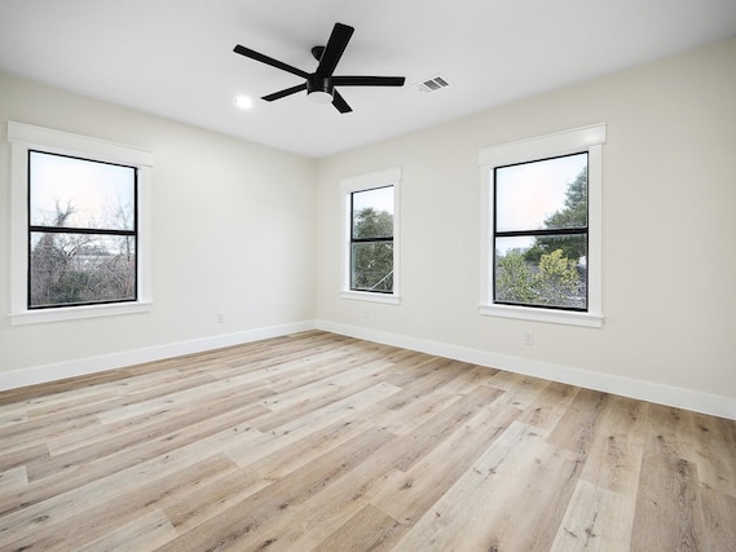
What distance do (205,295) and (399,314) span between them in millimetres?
2406

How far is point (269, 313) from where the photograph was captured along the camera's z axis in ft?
16.6

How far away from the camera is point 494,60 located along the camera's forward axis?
2874 mm

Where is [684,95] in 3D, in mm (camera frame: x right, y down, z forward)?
(2377, -1361, 2828)

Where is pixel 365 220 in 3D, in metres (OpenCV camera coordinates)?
(-0.05, -0.80, 5.23)

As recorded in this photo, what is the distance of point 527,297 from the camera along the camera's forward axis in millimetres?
3740

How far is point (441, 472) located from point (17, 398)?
330cm

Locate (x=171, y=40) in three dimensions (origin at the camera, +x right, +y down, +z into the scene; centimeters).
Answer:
(-141, -169, 256)

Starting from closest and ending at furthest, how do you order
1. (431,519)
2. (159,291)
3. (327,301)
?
(431,519), (159,291), (327,301)

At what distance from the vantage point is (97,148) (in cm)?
345

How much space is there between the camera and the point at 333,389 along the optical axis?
316 cm

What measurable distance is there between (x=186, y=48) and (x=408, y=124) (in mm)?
2378

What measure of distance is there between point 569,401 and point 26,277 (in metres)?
4.72

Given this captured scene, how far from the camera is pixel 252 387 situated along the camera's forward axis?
3171 mm

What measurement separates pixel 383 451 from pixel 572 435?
1274 millimetres

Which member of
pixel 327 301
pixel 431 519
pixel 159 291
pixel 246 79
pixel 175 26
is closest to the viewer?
pixel 431 519

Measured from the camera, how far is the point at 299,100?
11.7 feet

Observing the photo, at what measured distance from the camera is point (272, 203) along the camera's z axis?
5.06 meters

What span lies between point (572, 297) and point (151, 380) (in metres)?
3.96

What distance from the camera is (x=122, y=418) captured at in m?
2.53

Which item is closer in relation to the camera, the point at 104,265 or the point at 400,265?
the point at 104,265

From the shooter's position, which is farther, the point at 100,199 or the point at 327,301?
the point at 327,301

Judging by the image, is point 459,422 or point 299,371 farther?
point 299,371
